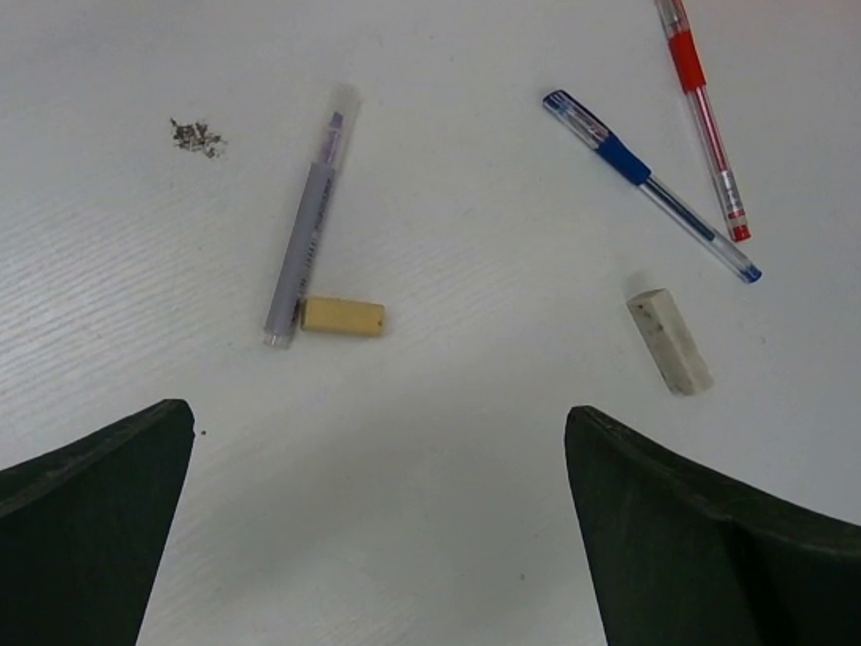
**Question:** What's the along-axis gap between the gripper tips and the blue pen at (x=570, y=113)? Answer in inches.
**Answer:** The gripper's remaining advance to be level with the blue pen at (x=570, y=113) is 7.7 in.

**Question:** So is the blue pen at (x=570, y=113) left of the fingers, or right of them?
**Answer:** Horizontally, the blue pen at (x=570, y=113) is offset from the gripper to the right.

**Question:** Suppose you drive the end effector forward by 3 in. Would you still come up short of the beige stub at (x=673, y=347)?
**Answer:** Yep

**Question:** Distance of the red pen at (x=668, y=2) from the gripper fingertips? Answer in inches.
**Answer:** The Euclidean distance from the gripper fingertips to the red pen at (x=668, y=2) is 11.7 in.

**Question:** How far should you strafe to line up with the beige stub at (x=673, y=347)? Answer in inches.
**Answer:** With respect to the gripper tips, the lateral displacement of the beige stub at (x=673, y=347) is 5.4 in right.

